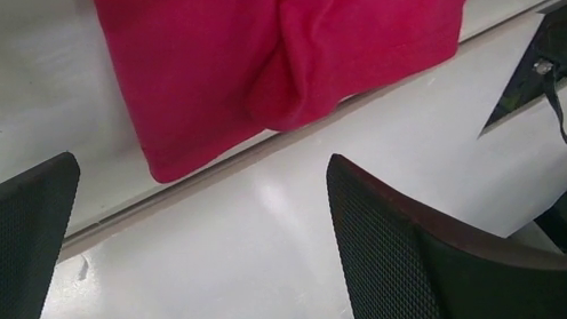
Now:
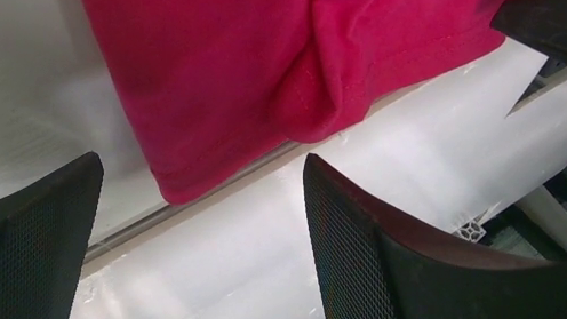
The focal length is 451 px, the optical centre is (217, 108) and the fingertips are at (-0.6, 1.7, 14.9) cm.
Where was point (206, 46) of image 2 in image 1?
[190, 37]
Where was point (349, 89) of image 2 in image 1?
[314, 83]
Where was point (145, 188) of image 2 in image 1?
[136, 171]
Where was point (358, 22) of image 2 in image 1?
[320, 26]
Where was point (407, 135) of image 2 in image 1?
[379, 141]
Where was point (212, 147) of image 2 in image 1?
[196, 129]
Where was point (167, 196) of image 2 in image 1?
[156, 174]
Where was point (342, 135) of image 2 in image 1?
[315, 134]
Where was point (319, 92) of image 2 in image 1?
[288, 84]
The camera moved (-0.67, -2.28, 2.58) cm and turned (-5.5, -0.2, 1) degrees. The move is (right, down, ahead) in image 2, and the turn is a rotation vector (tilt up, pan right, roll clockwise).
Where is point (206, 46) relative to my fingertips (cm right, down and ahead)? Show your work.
Match in image 1: (190, 37)
Lens distortion: small
Corrected for the turn = (190, 37) rotated by (5.5, 0.2, -1) degrees = (189, -8)
Shift in y = -8 - 46 = -54 px
Pixels from centre = -8 - 108 = -116 px
Depth = (focal length * move down - pixels from centre * move ahead) / shift = (451 * (-2.28) - (-116) * 2.58) / (-54) = (-1028.28 - (-299.28)) / (-54) = -729 / (-54) = 13.5 cm
Right of the camera = (x - centre x) * depth / focal length = (206 - 217) * 13.5 / 451 = -0.3 cm
Down from the camera = (y - centre y) * depth / focal length = (46 - 108) * 13.5 / 451 = -1.9 cm
From the fingertips = (right, down, depth) - fingertips = (-0.3, -1.9, 13.5) - (-0.6, 1.7, 14.9) = (0.3, -3.6, -1.4) cm
Between the fingers? no
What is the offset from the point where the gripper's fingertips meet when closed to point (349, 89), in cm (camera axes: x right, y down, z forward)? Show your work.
Match in image 1: (314, 83)
Lens distortion: small
Corrected for the turn = (314, 83) rotated by (5.5, 0.2, -1) degrees = (316, 37)
Shift in y = 37 - 89 = -52 px
Pixels from centre = 37 - 108 = -71 px
Depth = (focal length * move down - pixels from centre * move ahead) / shift = (451 * (-2.28) - (-71) * 2.58) / (-52) = (-1028.28 - (-183.18)) / (-52) = -845.1 / (-52) = 16.3 cm
Right of the camera = (x - centre x) * depth / focal length = (349 - 217) * 16.3 / 451 = 4.8 cm
Down from the camera = (y - centre y) * depth / focal length = (89 - 108) * 16.3 / 451 = -0.7 cm
From the fingertips = (right, down, depth) - fingertips = (4.8, -0.7, 16.3) - (-0.6, 1.7, 14.9) = (5.4, -2.4, 1.4) cm
Between the fingers? no
